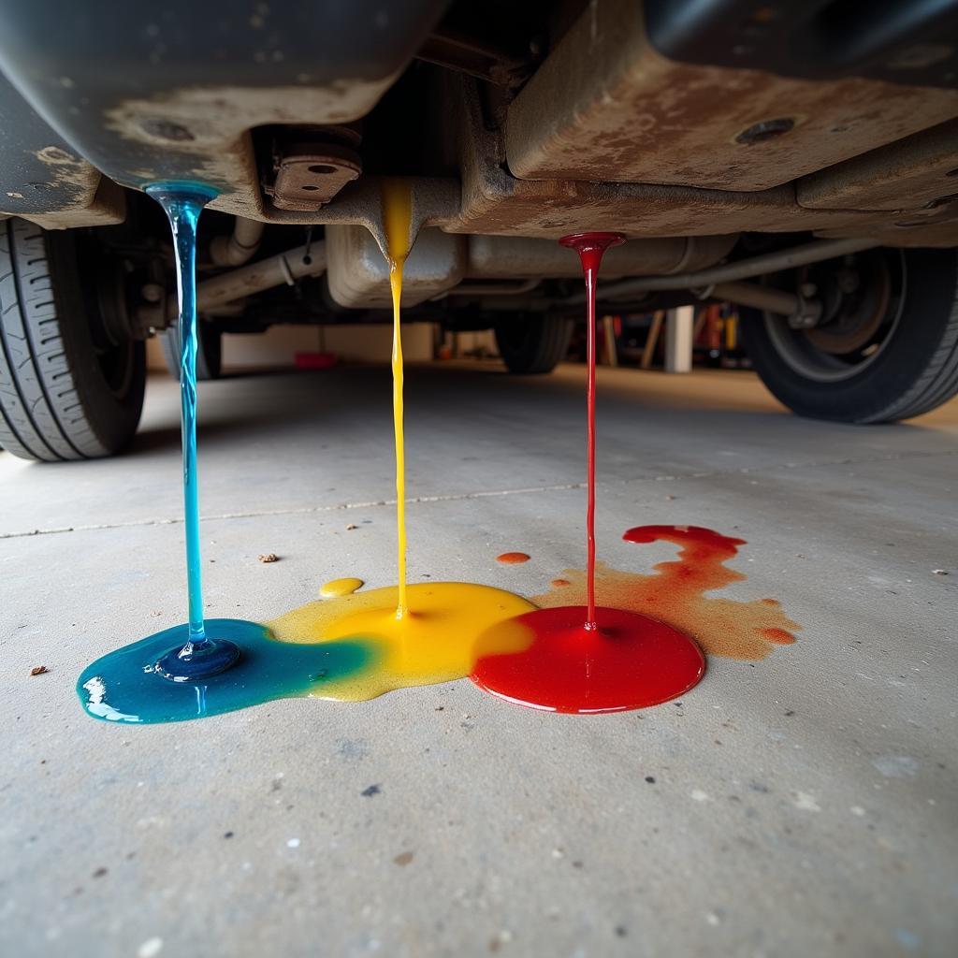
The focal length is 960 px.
What's the span of the drip trail at <398, 260> along its longest direction? (Unit: cm) close to 29.9 centimetres
What's the span of the blue puddle at <224, 690> along its longest direction? (Unit: cm) close to 16.3 centimetres
What's the span of the blue fluid stream at <210, 643> along its longest direction? (Unit: cm) close to 29.0 centimetres
Which is closer to the camera if you compare the blue puddle at <224, 690> and the drip trail at <398, 260>? The blue puddle is nearer.
From the blue puddle at <224, 690>, how far is the drip trail at <398, 260>? (Unit: cm) The distance is about 32.5 centimetres.
